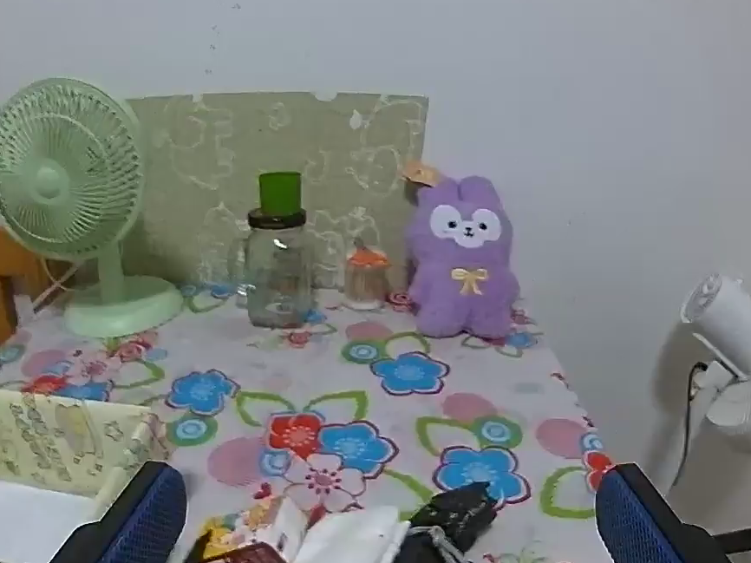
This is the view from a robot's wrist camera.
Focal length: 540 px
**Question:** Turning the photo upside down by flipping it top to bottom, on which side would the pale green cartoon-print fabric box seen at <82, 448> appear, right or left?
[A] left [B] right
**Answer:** [A]

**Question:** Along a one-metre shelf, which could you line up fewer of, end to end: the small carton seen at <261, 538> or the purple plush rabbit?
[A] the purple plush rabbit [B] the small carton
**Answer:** [A]

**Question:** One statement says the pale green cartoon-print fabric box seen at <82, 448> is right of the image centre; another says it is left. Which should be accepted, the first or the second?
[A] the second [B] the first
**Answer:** [A]

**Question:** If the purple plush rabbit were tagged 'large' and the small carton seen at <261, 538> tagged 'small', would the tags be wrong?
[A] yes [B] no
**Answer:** [B]

